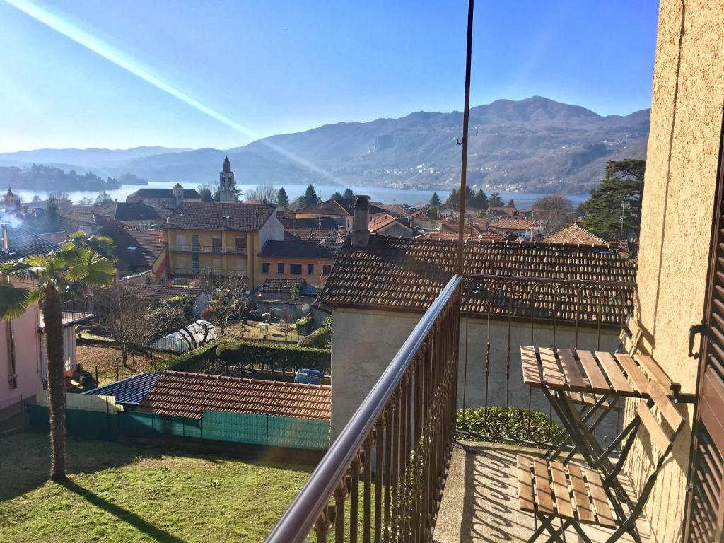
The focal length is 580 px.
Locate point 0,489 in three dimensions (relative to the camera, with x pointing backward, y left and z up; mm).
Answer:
(-12039, 7506, -4527)

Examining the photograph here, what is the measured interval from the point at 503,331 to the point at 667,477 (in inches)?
342

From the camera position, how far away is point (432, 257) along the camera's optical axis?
13.1 meters

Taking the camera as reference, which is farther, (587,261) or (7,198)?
(7,198)

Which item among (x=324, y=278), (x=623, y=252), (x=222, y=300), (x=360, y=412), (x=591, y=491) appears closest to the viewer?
(x=360, y=412)

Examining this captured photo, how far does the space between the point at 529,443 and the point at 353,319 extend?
26.5ft

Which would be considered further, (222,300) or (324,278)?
(324,278)

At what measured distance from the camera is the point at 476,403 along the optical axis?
11820 mm

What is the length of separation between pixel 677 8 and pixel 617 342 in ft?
29.6

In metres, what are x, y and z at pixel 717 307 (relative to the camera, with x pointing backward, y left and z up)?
(-2.14, -1.31, -0.13)

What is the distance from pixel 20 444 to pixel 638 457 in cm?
1530

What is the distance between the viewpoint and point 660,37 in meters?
3.42

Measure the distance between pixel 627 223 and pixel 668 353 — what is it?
100 feet

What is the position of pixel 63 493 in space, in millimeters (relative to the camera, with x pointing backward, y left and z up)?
(-12109, 6236, -4628)

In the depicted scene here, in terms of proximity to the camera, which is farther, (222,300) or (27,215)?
(27,215)

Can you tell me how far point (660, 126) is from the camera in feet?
11.0

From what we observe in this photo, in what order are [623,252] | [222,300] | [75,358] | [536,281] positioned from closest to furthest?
[536,281] → [623,252] → [75,358] → [222,300]

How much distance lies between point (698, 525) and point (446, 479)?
1.49 m

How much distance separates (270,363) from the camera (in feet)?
71.9

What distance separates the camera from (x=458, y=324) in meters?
3.71

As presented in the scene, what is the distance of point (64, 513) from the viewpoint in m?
11.2

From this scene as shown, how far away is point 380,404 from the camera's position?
136 centimetres

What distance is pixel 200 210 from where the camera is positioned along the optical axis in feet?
147
